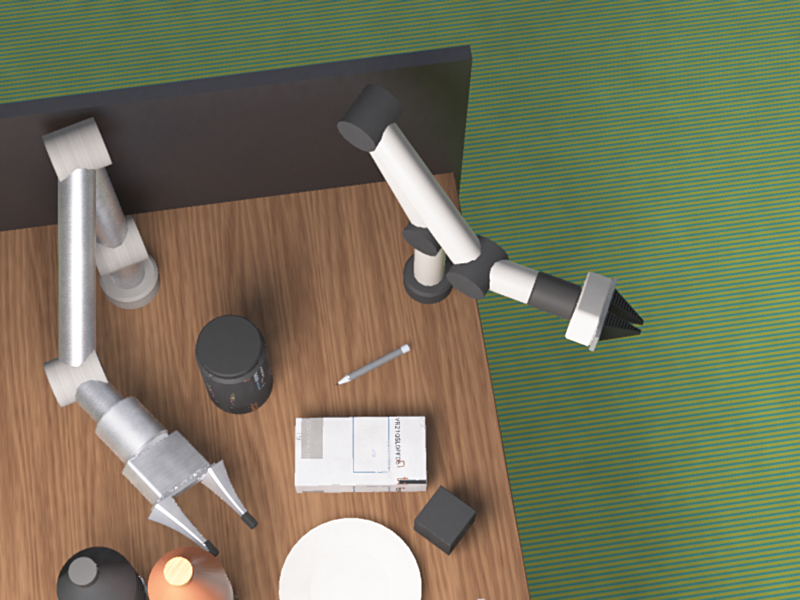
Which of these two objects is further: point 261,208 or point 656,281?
point 656,281

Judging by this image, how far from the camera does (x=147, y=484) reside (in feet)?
6.011

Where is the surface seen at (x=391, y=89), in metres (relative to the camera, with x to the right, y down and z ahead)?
(-0.011, -0.264, 1.905)

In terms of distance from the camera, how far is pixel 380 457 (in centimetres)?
195.8

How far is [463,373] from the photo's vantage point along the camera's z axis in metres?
2.041

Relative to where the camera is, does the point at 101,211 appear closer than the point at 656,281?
Yes

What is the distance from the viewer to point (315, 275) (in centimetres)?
209.2

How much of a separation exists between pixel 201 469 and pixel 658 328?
1118 mm

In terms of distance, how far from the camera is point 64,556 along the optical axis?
6.389 feet

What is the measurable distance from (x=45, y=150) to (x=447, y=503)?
2.215ft

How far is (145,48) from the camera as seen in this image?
2935mm

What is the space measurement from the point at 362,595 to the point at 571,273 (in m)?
1.007

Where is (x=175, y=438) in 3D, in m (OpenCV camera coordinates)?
(-0.279, 0.172, 1.892)

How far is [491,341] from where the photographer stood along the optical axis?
271.8 cm

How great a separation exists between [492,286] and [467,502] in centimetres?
32.5

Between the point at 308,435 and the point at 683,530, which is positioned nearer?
the point at 308,435

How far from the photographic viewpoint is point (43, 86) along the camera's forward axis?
9.524ft
